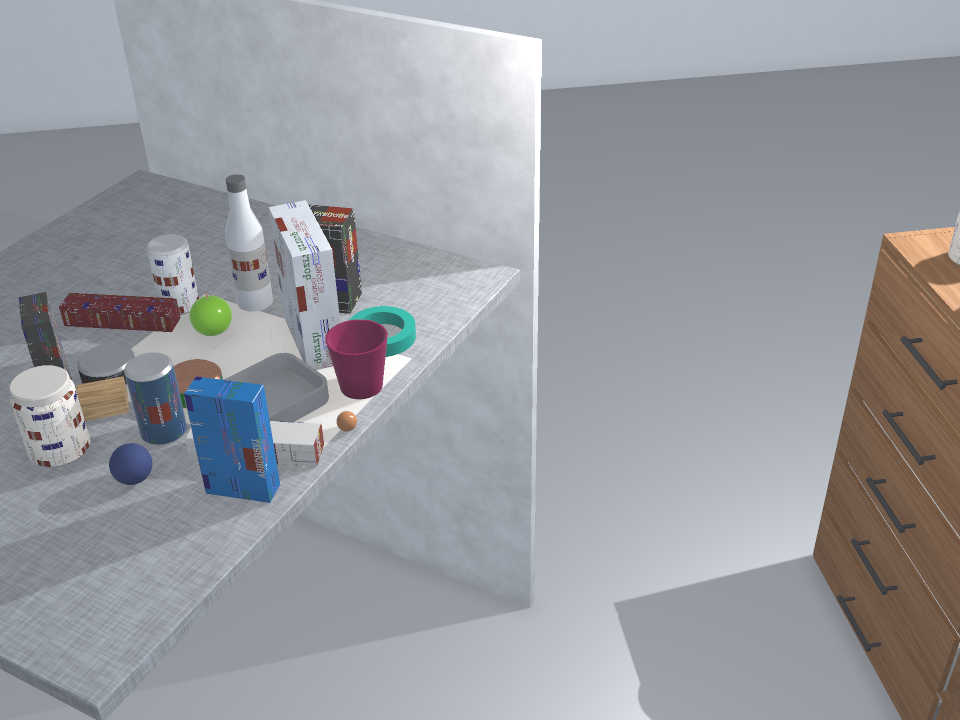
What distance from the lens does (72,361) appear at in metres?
1.778

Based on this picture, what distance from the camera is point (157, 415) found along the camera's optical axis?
1.571 meters

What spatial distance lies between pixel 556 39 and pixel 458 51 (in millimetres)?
3089

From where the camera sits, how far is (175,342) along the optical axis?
5.951 ft

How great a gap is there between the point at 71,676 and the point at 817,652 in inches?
65.67

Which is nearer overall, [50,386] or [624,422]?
[50,386]

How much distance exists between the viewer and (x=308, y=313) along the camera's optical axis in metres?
1.683

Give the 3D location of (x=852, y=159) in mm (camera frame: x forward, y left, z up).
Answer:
(4309, -1427, 768)

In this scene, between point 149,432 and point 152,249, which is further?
point 152,249

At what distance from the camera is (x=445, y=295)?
1.913 meters

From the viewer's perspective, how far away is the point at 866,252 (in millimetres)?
3753

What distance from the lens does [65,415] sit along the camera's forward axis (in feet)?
5.036

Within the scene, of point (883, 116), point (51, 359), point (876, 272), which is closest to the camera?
point (51, 359)

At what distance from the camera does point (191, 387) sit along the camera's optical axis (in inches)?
56.40

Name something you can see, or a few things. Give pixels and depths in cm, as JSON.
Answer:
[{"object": "block", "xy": [103, 398], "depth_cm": 164.7}]

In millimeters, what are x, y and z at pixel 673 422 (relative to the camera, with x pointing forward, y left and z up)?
(3054, -525, -170)

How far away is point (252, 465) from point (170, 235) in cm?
55.2

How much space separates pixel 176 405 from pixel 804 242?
2.740m
